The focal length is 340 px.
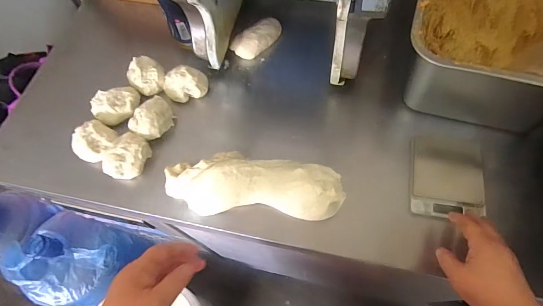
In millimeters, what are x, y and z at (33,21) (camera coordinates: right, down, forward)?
(-824, -456, 1215)

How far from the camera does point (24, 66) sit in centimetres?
82.5

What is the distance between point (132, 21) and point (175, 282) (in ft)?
1.88

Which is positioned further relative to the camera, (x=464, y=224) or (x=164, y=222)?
(x=164, y=222)

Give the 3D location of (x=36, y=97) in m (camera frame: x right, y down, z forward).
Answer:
(-0.446, -0.106, 0.666)

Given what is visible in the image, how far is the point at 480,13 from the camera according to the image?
561mm

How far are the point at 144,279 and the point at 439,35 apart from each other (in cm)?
55.4

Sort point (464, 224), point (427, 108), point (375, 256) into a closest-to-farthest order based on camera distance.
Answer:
point (464, 224) → point (427, 108) → point (375, 256)

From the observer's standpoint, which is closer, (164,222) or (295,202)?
(295,202)

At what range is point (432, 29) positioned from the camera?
0.55 m

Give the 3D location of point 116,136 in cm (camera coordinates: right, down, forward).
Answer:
(-25.3, -2.6, 56.6)

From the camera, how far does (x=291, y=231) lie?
836 mm

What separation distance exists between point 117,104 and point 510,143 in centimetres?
67.1

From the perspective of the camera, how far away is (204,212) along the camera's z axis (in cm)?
50.8

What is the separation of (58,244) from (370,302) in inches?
39.83

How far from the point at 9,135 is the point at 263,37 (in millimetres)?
495

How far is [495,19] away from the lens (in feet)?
1.82

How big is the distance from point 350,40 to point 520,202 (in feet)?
1.31

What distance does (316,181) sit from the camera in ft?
1.56

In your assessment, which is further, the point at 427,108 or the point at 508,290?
the point at 427,108

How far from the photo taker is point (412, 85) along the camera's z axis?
1.713 feet

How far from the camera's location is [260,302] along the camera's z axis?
1168 mm

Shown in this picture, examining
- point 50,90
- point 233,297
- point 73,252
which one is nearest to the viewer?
point 50,90
